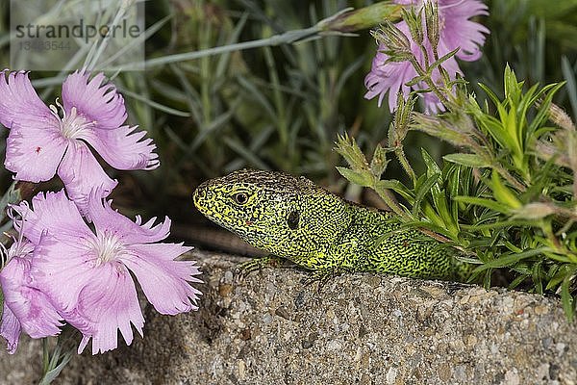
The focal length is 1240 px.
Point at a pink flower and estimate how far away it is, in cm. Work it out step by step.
Pixel: (105, 268)
Edge pixels: (14, 208), (195, 308)
Size in pixels = sqrt((195 - 14)**2 + (308 - 208)**2) = 207 px
Actual size ~ 3.6 cm
Distance = focal length * actual size / size in pixels = 1240 * 3.6 / 207 = 21.6 cm
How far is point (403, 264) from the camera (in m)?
0.246
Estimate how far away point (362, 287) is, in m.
0.227
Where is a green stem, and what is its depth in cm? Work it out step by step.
Pixel: (231, 47)
Edge pixels: (112, 68), (319, 32)
Size in pixels = sqrt((319 - 112)**2 + (68 - 32)**2) = 210 px
Actual size ~ 4.4 cm
Distance = focal length * actual size / size in pixels = 1240 * 4.4 / 210 = 26.0 cm
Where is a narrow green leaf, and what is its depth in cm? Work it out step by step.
Pixel: (512, 259)
Edge pixels: (475, 269), (549, 248)
Size in pixels = sqrt((549 - 475)**2 + (269 - 248)**2) = 77 px
Actual size ~ 1.3 cm
Distance = focal length * actual size / size in pixels = 1240 * 1.3 / 77 = 20.9 cm
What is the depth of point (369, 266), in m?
0.243
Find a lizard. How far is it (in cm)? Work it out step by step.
Pixel: (321, 228)
Edge pixels: (194, 192), (469, 272)
Size in pixels = sqrt((469 - 194)**2 + (272 - 192)**2) = 286 px
Actual size ~ 5.5 cm
Distance = focal length * actual size / size in pixels = 1240 * 5.5 / 286 = 23.8 cm
